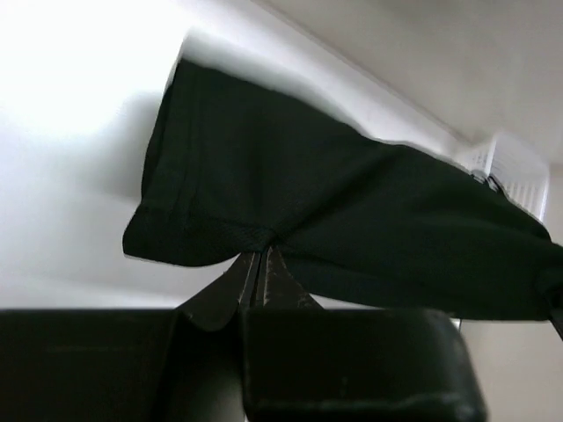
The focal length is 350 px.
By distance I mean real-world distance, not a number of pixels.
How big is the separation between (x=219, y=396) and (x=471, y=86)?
660mm

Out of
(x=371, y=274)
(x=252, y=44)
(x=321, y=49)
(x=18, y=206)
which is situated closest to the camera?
(x=371, y=274)

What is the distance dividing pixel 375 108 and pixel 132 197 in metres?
0.446

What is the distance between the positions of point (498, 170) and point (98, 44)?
2.848 ft

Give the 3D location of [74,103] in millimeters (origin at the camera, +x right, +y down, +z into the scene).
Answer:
(-232, -128, 395)

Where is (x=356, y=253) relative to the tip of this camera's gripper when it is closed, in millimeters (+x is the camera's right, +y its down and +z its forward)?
(71, 15, 126)

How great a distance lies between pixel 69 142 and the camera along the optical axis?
397 millimetres

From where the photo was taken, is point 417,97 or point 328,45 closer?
point 328,45

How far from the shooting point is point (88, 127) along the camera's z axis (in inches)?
15.93

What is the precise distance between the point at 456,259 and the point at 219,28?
415 mm

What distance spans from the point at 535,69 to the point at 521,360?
631 millimetres

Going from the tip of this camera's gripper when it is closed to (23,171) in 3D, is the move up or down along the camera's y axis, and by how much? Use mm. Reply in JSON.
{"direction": "up", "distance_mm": 64}

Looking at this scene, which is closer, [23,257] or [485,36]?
[23,257]

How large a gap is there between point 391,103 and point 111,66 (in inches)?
18.95

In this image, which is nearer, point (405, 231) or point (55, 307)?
point (405, 231)

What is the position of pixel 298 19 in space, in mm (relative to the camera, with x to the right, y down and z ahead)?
(37, -299, 526)

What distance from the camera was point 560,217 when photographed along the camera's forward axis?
76.5cm

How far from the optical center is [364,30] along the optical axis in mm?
508

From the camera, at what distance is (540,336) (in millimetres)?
746

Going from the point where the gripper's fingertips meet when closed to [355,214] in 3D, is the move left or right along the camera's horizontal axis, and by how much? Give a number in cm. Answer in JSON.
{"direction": "right", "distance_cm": 7.3}

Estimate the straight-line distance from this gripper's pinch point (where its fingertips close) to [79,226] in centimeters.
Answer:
34.5

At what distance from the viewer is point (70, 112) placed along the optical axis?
394 millimetres

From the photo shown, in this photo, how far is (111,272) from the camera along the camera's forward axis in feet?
1.411

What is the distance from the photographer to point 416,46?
1.670 ft

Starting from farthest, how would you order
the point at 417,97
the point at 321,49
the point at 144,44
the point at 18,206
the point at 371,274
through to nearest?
the point at 417,97 > the point at 321,49 > the point at 144,44 > the point at 18,206 > the point at 371,274

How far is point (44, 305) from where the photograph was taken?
1.303 ft

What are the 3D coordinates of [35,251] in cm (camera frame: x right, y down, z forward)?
(-27.2, 4.3, 38.9)
